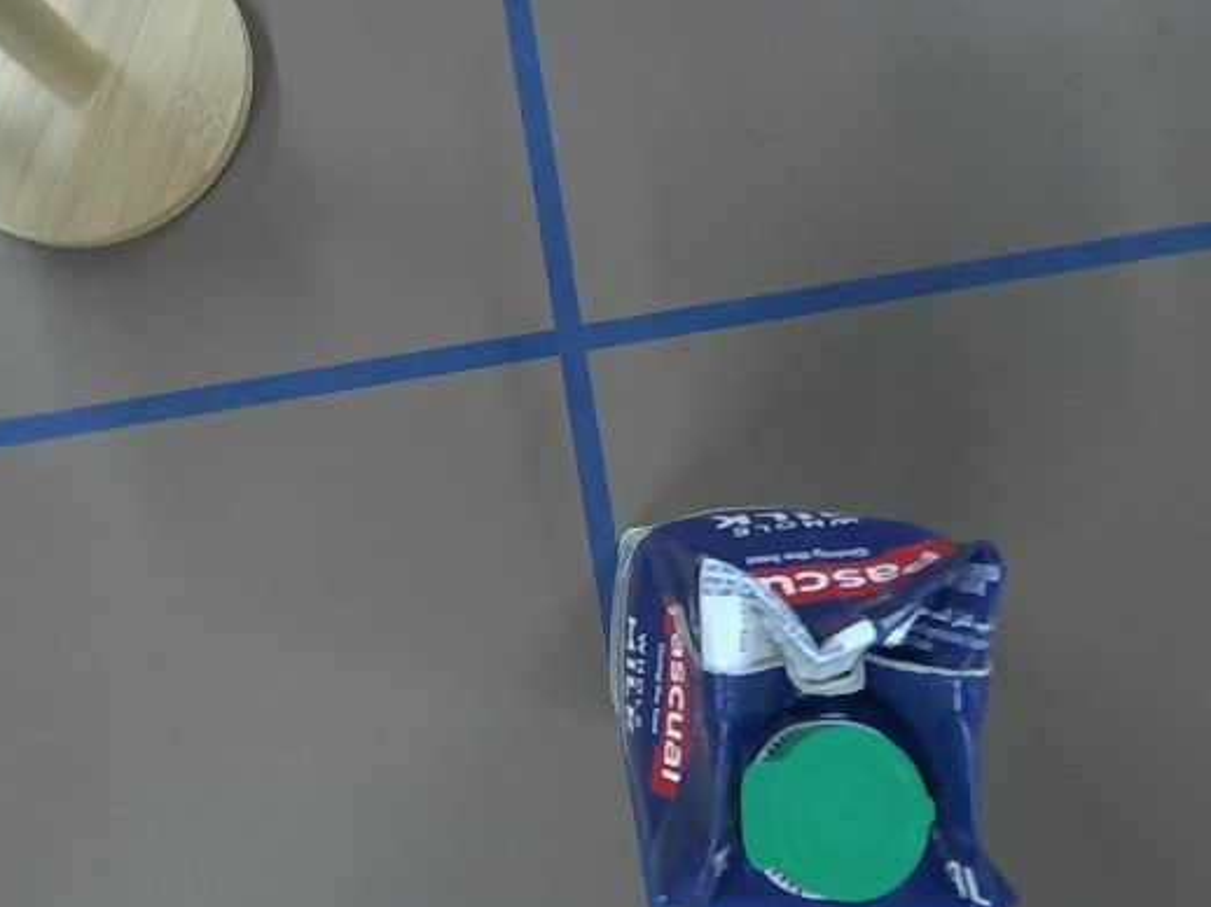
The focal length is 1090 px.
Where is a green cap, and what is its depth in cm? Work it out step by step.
Pixel: (840, 809)
Opposite edges: (744, 785), (927, 834)
Size in pixels = sqrt((927 - 744)**2 + (834 - 785)**2) = 189 px
True size ~ 3.4 cm
Distance from the camera = focal length * true size / size in pixels = 1090 * 3.4 / 189 = 19.6 cm
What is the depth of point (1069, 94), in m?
0.401
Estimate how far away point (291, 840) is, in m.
0.386
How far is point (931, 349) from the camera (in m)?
0.395
